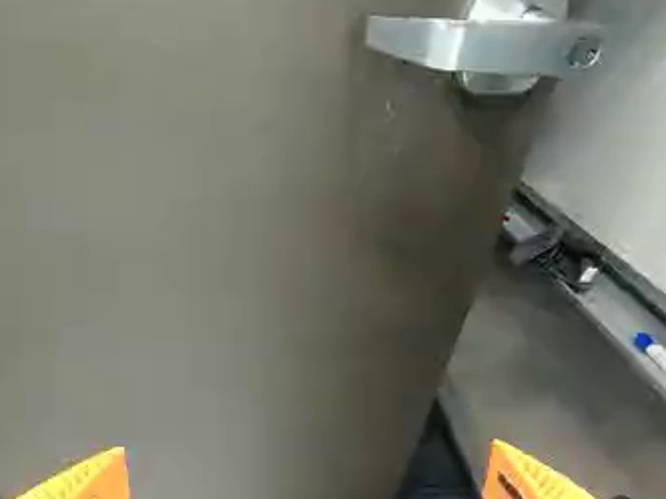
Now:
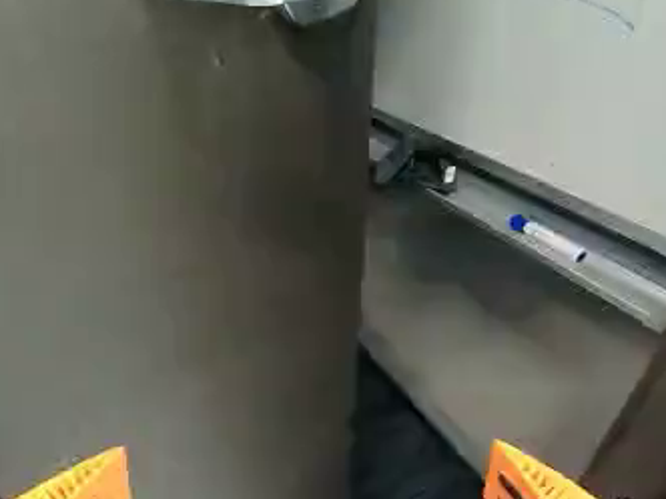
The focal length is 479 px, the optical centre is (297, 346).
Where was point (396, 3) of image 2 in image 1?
[586, 101]
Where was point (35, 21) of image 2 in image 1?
[265, 38]
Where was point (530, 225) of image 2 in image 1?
[655, 348]
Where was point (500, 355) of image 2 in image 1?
[582, 472]
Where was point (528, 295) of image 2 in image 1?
[632, 420]
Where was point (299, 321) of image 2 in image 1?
[385, 347]
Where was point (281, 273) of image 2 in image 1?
[384, 296]
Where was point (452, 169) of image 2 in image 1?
[593, 270]
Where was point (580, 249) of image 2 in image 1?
out of view
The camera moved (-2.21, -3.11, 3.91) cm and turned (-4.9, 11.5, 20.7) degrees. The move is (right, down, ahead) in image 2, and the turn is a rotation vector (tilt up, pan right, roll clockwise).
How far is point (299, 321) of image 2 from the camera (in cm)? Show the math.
In image 1: (385, 347)
Lens distortion: small
Without the rotation = (385, 347) rotated by (4.9, -11.5, -20.7) degrees = (278, 293)
Parallax in y = 293 - 321 = -28 px
Pixels from centre = 293 - 346 = -53 px
Depth = (focal length * move down - pixels from centre * move ahead) / parallax = (479 * (-3.11) - (-53) * 3.91) / (-28) = (-1489.69 - (-207.23)) / (-28) = -1282.46 / (-28) = 45.8 cm
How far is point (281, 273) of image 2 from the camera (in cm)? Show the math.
In image 1: (384, 296)
Lens distortion: small
Without the rotation = (384, 296) rotated by (4.9, -11.5, -20.7) degrees = (259, 245)
Parallax in y = 245 - 273 = -28 px
Pixels from centre = 245 - 346 = -101 px
Depth = (focal length * move down - pixels from centre * move ahead) / parallax = (479 * (-3.11) - (-101) * 3.91) / (-28) = (-1489.69 - (-394.91)) / (-28) = -1094.78 / (-28) = 39.1 cm
